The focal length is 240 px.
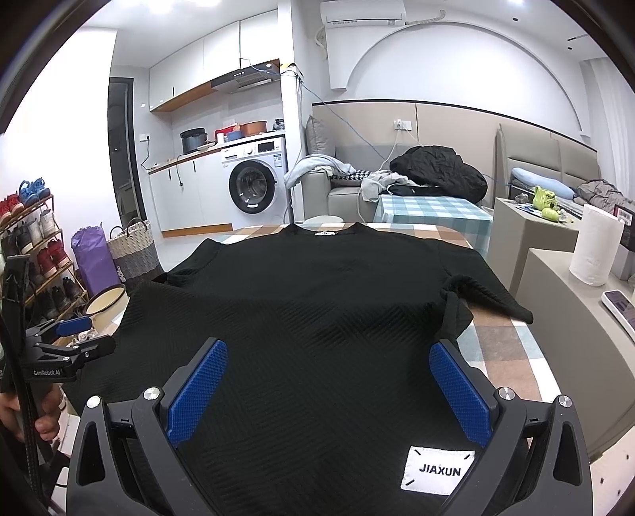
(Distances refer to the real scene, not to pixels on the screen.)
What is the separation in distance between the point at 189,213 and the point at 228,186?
2.094 feet

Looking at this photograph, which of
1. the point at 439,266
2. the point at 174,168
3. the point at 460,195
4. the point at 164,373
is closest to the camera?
the point at 164,373

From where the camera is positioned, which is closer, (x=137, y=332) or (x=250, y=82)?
(x=137, y=332)

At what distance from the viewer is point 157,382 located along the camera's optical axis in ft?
0.640

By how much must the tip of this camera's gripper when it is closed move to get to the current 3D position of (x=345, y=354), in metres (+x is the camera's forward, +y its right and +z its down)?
(0.110, 0.020, 0.045)

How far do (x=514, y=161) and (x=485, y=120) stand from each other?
0.630m

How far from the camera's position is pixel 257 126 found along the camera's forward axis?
195.4 cm

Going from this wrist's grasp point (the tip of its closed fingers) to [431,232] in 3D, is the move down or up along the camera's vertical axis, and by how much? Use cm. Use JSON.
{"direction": "up", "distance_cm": 15.3}

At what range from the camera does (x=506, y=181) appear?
214.7cm

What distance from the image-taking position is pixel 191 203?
2.310 metres

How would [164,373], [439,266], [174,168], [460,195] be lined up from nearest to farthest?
1. [164,373]
2. [439,266]
3. [460,195]
4. [174,168]

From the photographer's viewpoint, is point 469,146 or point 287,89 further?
point 469,146

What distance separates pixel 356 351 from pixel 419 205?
1.276 metres

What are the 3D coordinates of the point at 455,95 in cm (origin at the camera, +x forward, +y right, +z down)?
(198.6, 156.2, -214.5)

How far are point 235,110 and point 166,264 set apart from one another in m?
1.911

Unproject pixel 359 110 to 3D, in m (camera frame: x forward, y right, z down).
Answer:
(2.241, 0.390, -1.835)

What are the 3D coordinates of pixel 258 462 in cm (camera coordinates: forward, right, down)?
(13.8, -5.0, 14.1)

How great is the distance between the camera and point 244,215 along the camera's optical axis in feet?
7.576

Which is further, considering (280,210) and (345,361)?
(280,210)

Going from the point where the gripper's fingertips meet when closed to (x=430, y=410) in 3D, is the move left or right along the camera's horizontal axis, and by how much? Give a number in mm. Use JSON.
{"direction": "right", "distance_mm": 90}

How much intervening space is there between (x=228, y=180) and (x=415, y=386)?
241.6 cm

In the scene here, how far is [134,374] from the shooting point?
0.199 metres

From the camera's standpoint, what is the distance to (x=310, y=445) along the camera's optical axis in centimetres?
15.3

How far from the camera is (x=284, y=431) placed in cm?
16.4

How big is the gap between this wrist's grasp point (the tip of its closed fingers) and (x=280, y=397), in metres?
0.105

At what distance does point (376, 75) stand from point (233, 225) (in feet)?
7.821

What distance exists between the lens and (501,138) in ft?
6.724
